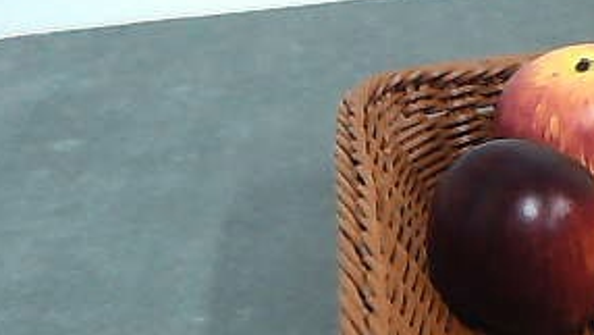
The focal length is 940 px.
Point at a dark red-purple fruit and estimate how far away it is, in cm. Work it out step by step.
Position in the image: (522, 238)
Edges: (491, 330), (552, 149)
Size in pixels = √((552 - 491)² + (330 - 149)²) = 191 px
Physical size ≈ 6.3 cm
Distance = focal length × physical size / size in pixels = 940 × 6.3 / 191 = 31.0 cm
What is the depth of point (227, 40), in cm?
65.1
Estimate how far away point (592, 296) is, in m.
0.307
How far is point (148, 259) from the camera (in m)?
0.406
